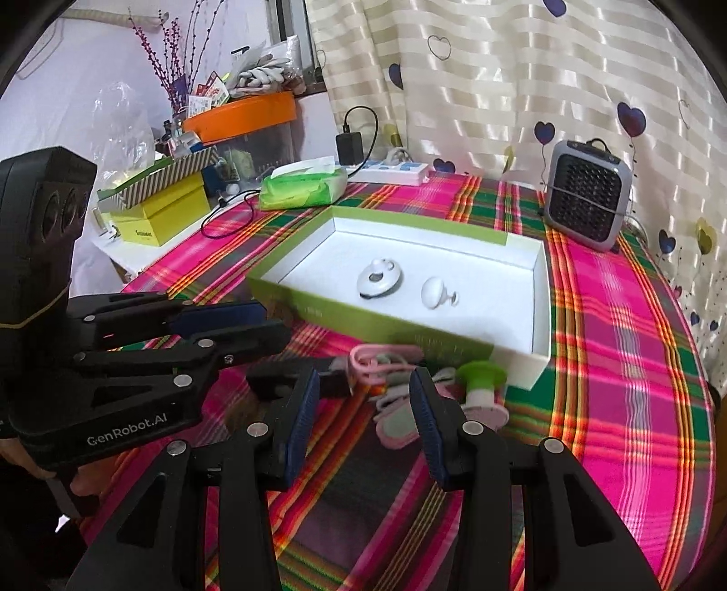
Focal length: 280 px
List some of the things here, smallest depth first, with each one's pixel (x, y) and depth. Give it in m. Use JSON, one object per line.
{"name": "green and white suction cup", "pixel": [480, 379], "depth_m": 0.147}
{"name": "white and green box", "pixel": [501, 315], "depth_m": 0.211}
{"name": "white round plastic device", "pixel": [380, 277], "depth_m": 0.230}
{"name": "yellow box", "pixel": [154, 221], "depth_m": 0.390}
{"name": "green tissue pack", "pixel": [319, 182], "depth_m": 0.404}
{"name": "plastic bin with orange lid", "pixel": [248, 115], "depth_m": 0.441}
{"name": "white power strip", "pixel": [405, 173], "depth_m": 0.447}
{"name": "black power adapter", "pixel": [349, 145], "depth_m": 0.477}

